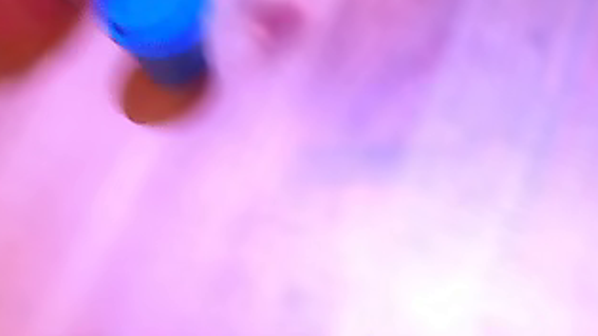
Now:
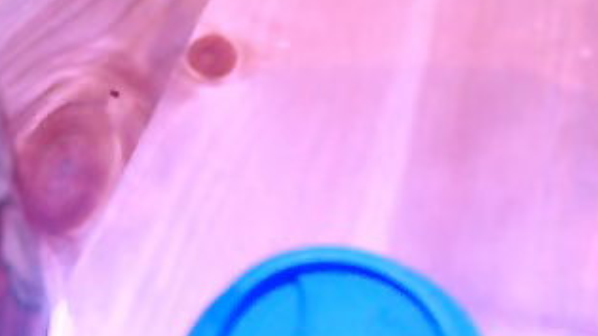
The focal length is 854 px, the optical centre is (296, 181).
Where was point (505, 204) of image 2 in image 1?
out of view
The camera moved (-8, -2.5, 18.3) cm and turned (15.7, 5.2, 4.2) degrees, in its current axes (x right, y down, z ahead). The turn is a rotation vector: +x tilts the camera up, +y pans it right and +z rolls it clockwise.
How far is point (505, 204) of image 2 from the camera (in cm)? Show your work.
Same point in image 1: out of view, so can't triangulate
Depth ≈ 16.2 cm
